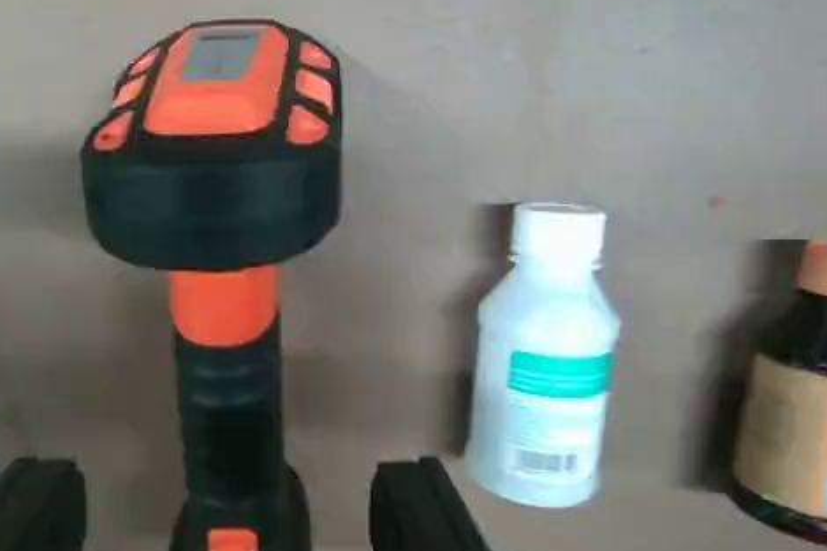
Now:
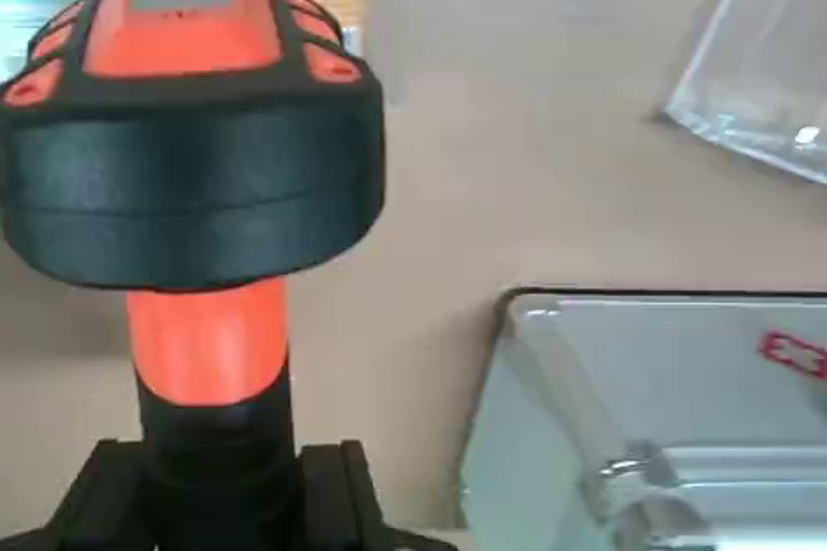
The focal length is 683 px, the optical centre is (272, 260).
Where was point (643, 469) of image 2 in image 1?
out of view
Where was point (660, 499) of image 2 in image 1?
out of view
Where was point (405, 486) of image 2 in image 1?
out of view
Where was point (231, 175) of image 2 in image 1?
moved
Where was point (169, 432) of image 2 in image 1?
on the gripper
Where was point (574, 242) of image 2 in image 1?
out of view
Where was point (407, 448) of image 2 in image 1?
out of view
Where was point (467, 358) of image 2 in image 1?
out of view
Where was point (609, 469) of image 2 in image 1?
out of view
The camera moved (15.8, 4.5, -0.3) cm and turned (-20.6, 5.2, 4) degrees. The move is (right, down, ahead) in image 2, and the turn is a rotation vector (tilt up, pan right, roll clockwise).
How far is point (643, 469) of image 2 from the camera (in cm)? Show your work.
Same point in image 1: out of view, so can't triangulate
Depth by eye ≈ 25.8 cm
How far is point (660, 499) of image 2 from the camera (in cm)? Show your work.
Same point in image 1: out of view, so can't triangulate
Depth by eye ≈ 24.6 cm
